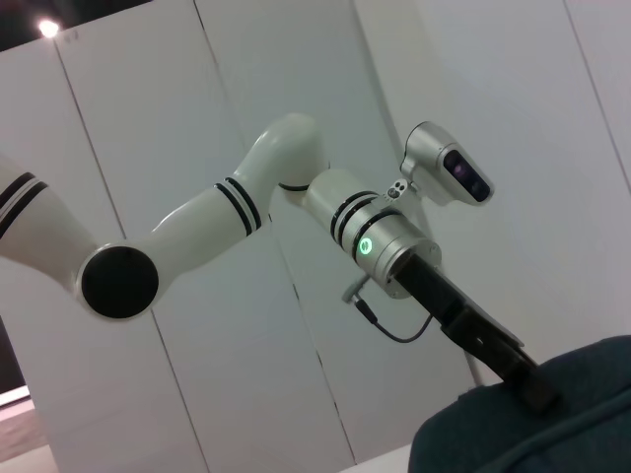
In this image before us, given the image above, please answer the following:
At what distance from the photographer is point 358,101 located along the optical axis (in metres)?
1.561

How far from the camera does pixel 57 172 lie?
1.550 metres

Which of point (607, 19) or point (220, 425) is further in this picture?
point (220, 425)

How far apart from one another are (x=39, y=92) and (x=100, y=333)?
639 millimetres

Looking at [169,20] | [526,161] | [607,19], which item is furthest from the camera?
[169,20]

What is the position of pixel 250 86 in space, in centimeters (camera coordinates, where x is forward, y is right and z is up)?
(156.3, -18.6, 39.8)

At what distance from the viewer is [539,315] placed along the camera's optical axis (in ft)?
3.390

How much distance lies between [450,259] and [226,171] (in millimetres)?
626

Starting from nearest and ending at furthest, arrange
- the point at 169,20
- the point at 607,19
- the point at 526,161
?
the point at 607,19, the point at 526,161, the point at 169,20

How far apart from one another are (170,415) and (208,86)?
0.867 metres

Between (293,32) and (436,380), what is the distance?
980mm

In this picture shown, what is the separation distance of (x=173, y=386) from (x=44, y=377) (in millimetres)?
327

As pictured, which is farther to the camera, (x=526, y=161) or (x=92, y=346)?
(x=92, y=346)

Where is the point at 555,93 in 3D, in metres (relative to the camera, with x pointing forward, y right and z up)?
(0.784, 0.304, 0.189)

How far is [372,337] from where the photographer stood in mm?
1574

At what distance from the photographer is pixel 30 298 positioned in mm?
1558

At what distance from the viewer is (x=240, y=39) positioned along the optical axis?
1.552 meters

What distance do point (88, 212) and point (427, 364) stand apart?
0.966 metres

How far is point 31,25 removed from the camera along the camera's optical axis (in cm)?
367.7

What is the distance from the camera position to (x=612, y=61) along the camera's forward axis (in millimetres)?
668

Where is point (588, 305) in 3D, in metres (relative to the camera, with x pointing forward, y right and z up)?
(0.879, 0.388, -0.099)

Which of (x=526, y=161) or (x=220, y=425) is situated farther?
(x=220, y=425)

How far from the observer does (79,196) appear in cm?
155.5
